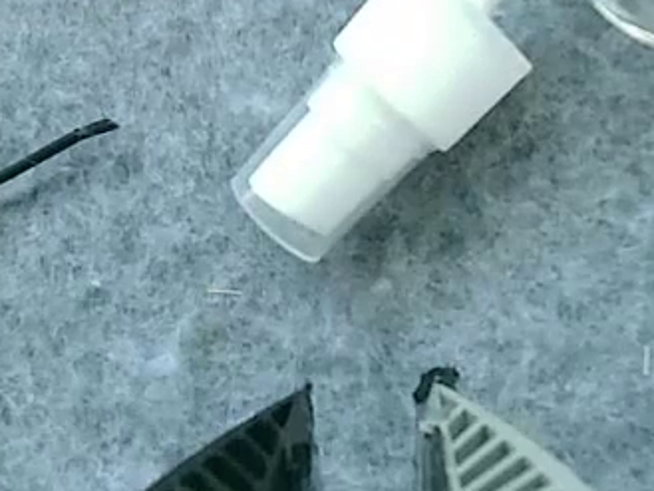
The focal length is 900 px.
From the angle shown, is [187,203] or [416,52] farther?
[187,203]

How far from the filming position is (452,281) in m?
0.134

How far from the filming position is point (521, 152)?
13.0 cm

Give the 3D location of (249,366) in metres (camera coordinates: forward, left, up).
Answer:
(0.148, 0.013, -0.020)

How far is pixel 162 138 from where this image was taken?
0.506 feet

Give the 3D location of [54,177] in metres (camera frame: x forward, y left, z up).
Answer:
(0.163, 0.049, 0.012)

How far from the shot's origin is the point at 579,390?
12.6 cm

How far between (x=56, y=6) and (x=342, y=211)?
7.2 centimetres

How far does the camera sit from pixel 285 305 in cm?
14.5

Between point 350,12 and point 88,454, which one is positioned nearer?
point 350,12

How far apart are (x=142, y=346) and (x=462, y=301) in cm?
5.8

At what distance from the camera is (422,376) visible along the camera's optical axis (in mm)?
136

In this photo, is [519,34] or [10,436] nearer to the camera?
[519,34]

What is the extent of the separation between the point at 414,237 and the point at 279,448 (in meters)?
0.039

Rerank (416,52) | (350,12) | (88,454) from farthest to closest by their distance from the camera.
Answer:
(88,454) → (350,12) → (416,52)

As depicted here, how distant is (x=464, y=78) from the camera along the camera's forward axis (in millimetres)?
117

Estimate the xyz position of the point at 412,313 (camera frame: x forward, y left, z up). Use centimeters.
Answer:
(13.6, -1.3, -1.0)

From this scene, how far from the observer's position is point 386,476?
0.138 metres

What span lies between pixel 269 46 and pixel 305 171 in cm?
3.1

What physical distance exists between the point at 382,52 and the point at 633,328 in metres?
0.051

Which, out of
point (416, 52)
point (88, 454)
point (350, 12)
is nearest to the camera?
point (416, 52)

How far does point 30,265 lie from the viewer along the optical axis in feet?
0.544

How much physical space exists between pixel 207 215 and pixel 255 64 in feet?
0.085
